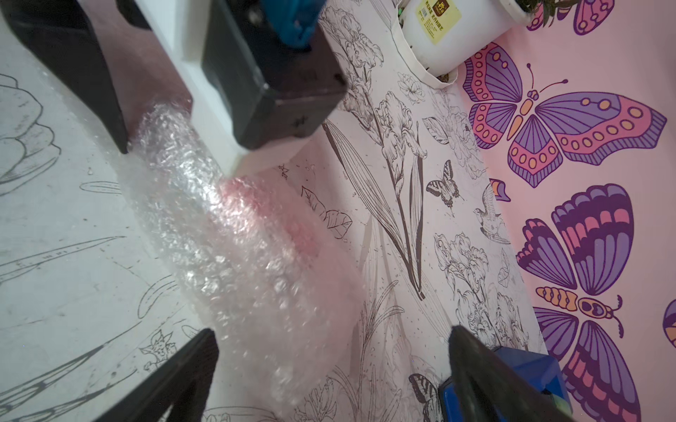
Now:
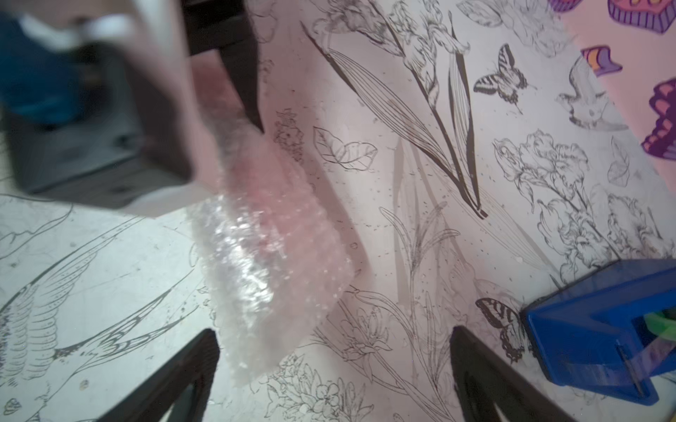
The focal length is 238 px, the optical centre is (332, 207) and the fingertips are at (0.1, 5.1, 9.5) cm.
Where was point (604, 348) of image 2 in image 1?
out of view
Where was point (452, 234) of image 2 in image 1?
[399, 310]
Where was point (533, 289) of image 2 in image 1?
[449, 368]
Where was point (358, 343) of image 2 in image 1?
[307, 419]
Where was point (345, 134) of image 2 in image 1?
[328, 200]
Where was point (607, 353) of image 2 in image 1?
out of view
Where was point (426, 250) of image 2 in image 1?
[378, 324]
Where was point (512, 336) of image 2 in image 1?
[431, 411]
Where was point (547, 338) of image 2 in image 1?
[457, 415]
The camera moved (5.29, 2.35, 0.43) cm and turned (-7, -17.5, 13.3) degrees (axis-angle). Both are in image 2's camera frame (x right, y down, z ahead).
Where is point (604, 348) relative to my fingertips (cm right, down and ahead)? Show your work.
Same point in image 1: out of view, so can't triangulate
Depth ≈ 17.0 cm
Right of the camera ≈ 19.5 cm
Down from the camera ≈ 9.4 cm
Offset = (right, down, depth) − fingertips = (19.5, 9.4, 17.0) − (0.1, 5.1, 9.5) = (19.4, 4.3, 7.5) cm
Would the fingertips close on that exact spot? no
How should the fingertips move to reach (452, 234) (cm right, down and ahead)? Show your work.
Same point in image 1: (399, 310)
Lens distortion: small
With the camera's turn undone = (399, 310) rotated by (7, 17.5, -13.3) degrees = (505, 262)
Shift in x = 505 − 452 = 53 px
Pixels from centre = 505 − 332 = 173 px
Depth = (focal length × move right − pixels from centre × move ahead) ÷ shift = (238 × 5.29 − 173 × 0.43) ÷ 53 = (1259.02 − 74.39) ÷ 53 = 1184.63 ÷ 53 = 22.4 cm
Right of the camera ≈ 11.3 cm
Down from the camera ≈ 2.4 cm
Offset = (right, down, depth) − fingertips = (11.3, 2.4, 22.4) − (0.1, 5.1, 9.5) = (11.2, -2.7, 12.9) cm
Would the fingertips close on that exact spot? no
